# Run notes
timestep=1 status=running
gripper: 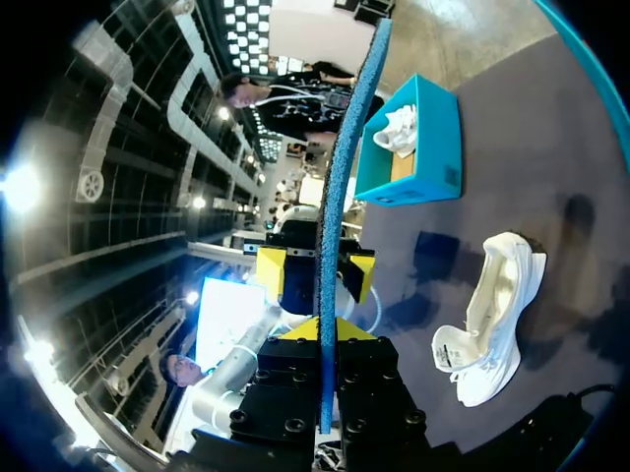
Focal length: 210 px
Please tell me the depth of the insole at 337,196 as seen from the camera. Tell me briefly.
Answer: 7 centimeters, roughly.
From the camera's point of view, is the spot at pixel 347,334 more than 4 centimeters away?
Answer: yes
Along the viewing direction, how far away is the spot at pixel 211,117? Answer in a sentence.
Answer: I'd estimate 513 centimeters.
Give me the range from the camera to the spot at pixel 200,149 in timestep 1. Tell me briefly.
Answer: 518 centimeters, roughly.
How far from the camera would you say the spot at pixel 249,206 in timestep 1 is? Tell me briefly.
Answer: Close to 724 centimeters.
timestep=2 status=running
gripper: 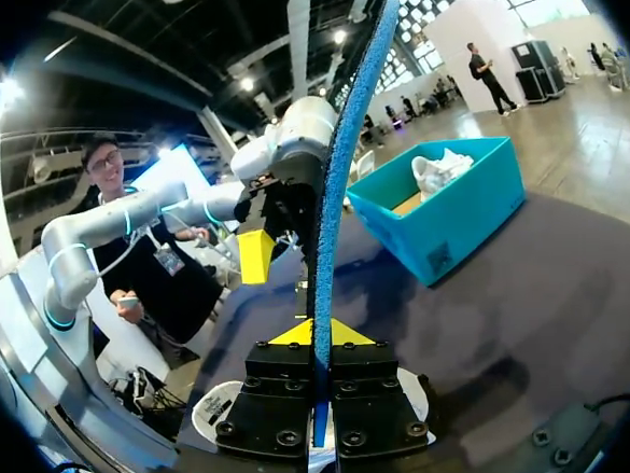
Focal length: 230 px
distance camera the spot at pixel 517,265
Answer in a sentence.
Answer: It's about 24 centimeters away.
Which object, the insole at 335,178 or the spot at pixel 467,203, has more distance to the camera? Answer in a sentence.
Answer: The spot at pixel 467,203 is more distant.
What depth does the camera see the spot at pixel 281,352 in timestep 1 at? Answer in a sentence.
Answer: I'd estimate 7 centimeters.
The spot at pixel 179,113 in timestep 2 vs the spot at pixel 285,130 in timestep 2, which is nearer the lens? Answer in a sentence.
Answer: The spot at pixel 285,130 in timestep 2 is the nearer one.
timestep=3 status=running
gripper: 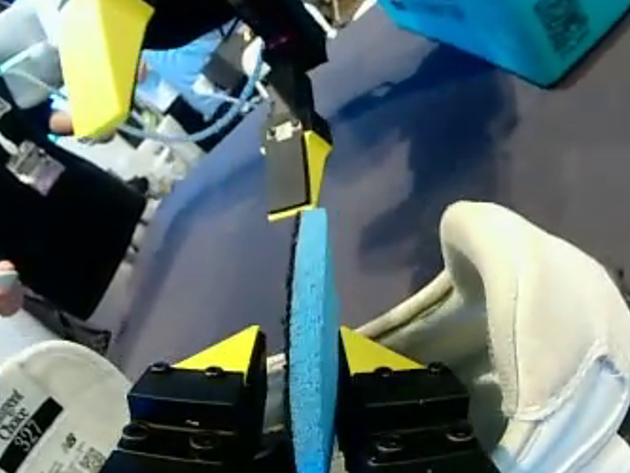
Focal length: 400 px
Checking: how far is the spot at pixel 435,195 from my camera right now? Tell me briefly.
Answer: Looks like 27 centimeters.
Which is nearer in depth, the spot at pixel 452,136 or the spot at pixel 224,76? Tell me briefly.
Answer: Going with the spot at pixel 452,136.
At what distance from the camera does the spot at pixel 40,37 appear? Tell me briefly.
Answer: 48 centimeters.
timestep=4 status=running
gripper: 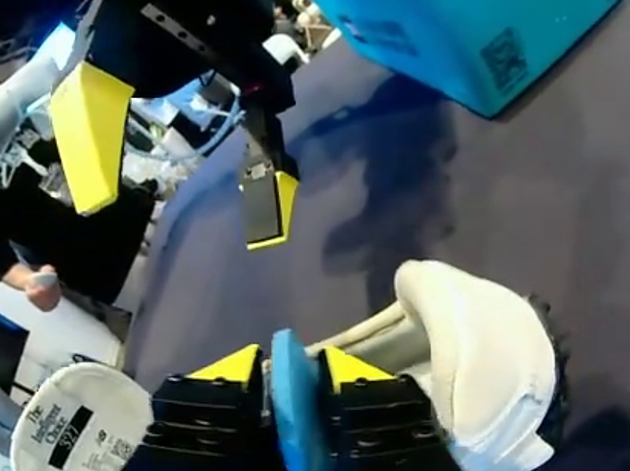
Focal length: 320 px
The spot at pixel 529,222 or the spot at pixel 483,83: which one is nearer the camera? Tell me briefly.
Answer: The spot at pixel 529,222.
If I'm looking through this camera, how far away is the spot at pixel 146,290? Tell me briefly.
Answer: Depth: 59 centimeters.
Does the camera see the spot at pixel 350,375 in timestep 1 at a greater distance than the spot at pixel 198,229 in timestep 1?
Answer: no
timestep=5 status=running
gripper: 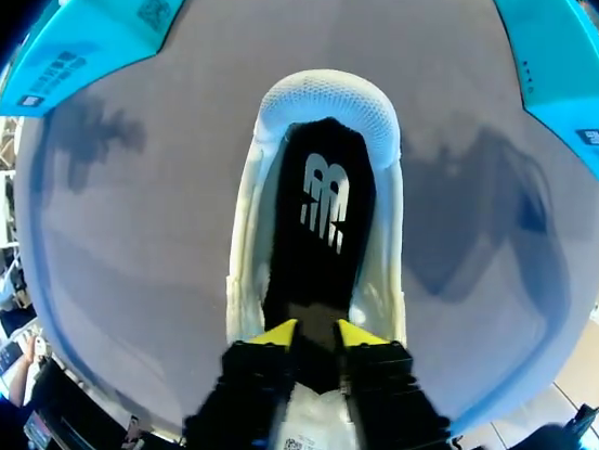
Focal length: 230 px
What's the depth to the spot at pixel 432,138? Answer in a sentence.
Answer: It's roughly 16 centimeters from the lens.
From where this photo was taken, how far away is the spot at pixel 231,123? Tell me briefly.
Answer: Depth: 17 centimeters.
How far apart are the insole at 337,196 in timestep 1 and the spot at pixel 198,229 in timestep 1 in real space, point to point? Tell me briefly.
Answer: 759 centimeters
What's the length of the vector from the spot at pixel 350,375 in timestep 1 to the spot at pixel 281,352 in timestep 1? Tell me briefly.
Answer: Close to 3 centimeters.
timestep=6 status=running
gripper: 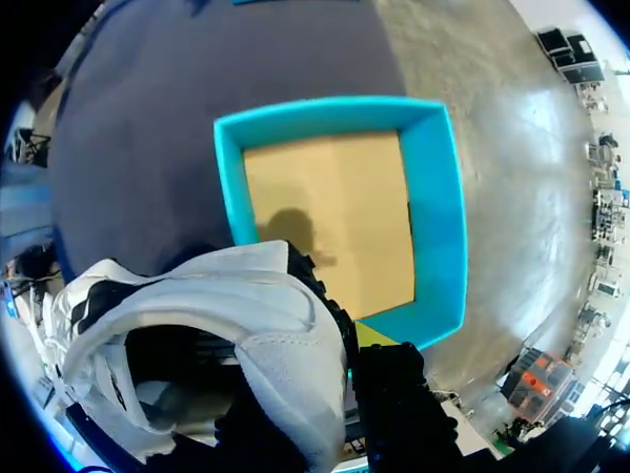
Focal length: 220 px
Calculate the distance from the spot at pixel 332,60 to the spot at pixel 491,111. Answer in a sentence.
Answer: My estimate is 190 centimeters.
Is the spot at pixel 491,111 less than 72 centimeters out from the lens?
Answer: no
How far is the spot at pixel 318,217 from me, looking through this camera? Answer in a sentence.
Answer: The spot at pixel 318,217 sits about 37 centimeters away.
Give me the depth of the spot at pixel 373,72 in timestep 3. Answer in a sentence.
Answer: It's roughly 48 centimeters from the lens.
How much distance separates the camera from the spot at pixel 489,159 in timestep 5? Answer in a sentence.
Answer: It's roughly 16 centimeters from the lens.
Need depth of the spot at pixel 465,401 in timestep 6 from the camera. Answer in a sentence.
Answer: The camera is 186 centimeters from the spot at pixel 465,401 in timestep 6.
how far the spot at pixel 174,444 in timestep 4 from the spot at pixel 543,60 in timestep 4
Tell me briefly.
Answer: Approximately 34 centimeters.
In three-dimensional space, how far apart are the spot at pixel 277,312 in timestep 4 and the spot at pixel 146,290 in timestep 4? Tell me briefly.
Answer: About 44 centimeters.
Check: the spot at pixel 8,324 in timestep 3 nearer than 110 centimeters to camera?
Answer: no
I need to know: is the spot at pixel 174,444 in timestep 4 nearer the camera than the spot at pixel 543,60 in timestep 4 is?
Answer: yes
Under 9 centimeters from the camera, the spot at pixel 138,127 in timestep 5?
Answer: no
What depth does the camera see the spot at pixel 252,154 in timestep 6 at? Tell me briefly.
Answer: Roughly 34 centimeters.
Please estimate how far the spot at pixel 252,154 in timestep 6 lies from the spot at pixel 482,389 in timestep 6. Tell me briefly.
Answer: Looks like 372 centimeters.
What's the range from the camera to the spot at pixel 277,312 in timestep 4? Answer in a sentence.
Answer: It's roughly 29 centimeters from the lens.
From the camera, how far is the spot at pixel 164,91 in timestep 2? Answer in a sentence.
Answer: That's 379 centimeters.
